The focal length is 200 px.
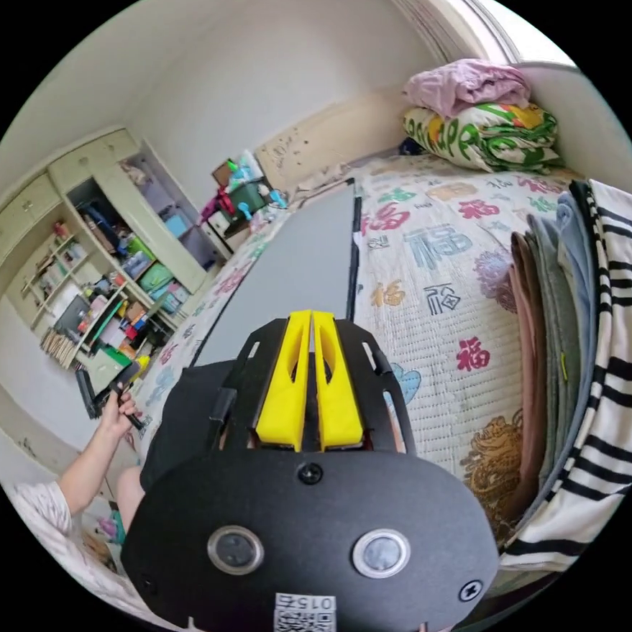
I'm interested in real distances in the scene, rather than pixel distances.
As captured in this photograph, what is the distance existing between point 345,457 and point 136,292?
292.6 centimetres

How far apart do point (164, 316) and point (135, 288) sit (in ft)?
1.700

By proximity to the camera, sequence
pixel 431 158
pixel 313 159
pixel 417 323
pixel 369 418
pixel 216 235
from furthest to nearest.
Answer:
pixel 216 235, pixel 313 159, pixel 431 158, pixel 417 323, pixel 369 418

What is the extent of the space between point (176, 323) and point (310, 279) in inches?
99.73

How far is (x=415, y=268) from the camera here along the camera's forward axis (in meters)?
0.413

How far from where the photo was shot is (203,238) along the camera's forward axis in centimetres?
279.2

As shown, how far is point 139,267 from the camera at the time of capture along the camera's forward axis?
6.483 ft

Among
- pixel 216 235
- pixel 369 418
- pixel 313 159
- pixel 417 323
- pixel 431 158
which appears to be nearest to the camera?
pixel 369 418

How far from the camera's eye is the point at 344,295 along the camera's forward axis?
0.448 metres

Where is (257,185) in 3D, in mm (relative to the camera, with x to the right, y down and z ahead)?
(-667, -1492, 1992)

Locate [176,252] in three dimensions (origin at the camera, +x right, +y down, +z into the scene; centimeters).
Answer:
(-197.0, -90.0, 240.3)

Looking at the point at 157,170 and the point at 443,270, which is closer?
the point at 443,270

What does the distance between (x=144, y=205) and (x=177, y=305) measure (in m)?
1.538

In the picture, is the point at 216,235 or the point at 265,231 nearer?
the point at 265,231

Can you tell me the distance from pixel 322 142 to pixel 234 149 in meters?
1.097

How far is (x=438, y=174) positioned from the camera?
0.769 metres

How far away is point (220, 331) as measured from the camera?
2.046 ft

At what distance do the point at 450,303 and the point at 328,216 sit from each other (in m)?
0.738

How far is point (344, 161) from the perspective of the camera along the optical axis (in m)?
1.748

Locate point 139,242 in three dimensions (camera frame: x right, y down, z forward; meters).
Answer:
(-2.304, -0.965, 1.952)

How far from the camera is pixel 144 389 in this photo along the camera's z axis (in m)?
0.672

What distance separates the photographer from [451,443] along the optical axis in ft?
0.643

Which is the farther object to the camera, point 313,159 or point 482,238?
point 313,159
